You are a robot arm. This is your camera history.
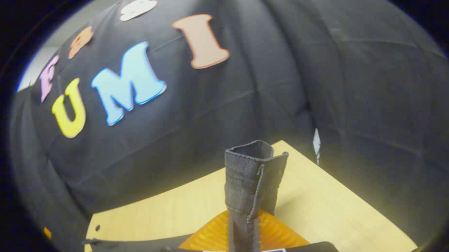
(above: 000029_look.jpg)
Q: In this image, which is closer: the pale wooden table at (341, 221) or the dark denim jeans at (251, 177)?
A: dark denim jeans
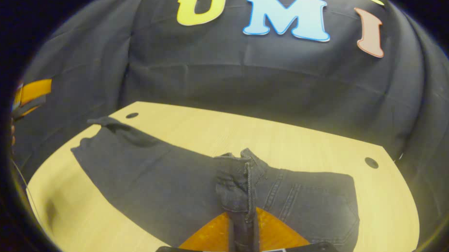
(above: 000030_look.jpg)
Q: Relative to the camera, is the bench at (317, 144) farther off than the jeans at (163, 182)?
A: Yes
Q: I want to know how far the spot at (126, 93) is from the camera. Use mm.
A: 1058
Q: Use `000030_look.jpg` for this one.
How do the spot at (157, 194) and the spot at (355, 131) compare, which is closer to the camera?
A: spot at (157, 194)
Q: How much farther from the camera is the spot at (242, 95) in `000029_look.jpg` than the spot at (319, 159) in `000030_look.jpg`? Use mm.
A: 313
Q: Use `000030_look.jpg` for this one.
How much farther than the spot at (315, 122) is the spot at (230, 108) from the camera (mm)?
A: 133
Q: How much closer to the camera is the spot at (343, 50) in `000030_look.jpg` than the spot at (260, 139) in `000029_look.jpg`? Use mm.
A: 284
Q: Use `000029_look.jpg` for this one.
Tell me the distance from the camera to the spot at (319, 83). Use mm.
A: 531
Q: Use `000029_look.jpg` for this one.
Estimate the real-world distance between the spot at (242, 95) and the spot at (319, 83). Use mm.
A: 328
